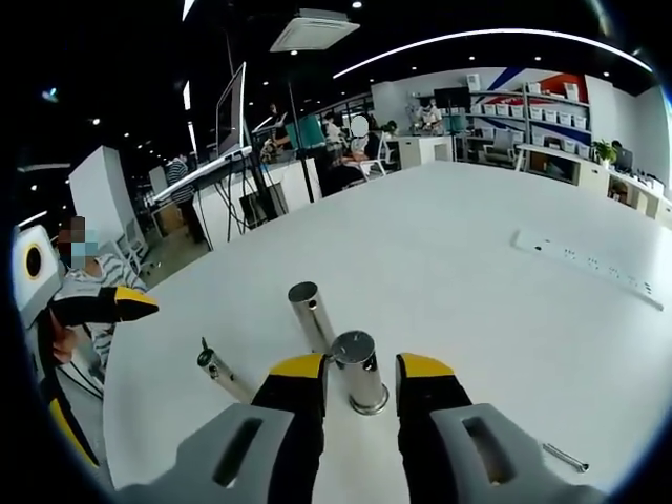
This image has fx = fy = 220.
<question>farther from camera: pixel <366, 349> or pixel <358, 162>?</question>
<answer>pixel <358, 162></answer>
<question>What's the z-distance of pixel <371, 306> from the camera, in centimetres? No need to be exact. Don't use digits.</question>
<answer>twenty centimetres</answer>
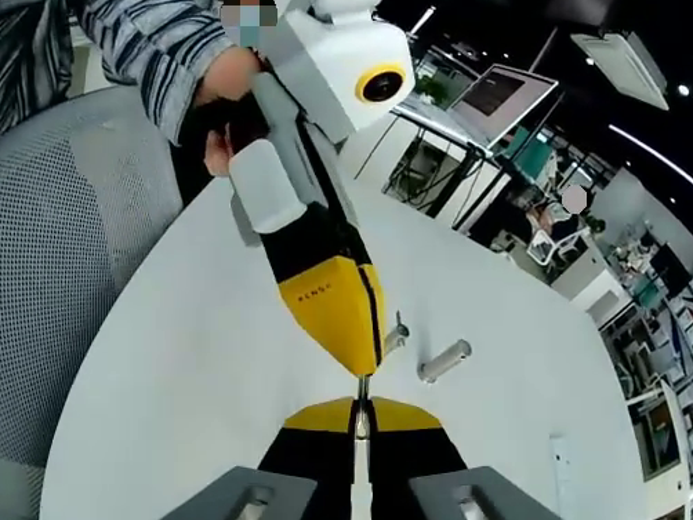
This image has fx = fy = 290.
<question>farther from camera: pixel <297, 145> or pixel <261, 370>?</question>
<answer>pixel <261, 370></answer>
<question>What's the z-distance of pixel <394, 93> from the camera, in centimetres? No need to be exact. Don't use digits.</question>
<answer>fourteen centimetres</answer>
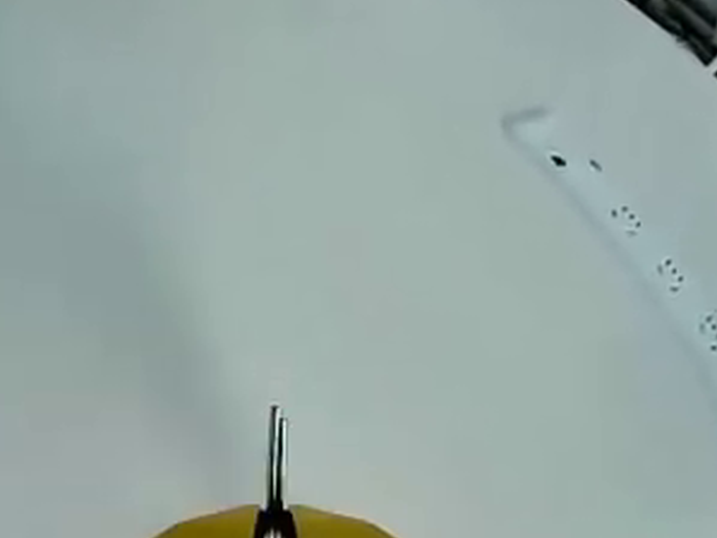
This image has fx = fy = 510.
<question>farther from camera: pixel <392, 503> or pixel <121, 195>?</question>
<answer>pixel <121, 195></answer>
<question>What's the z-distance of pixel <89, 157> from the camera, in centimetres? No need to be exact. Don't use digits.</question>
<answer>twenty centimetres</answer>
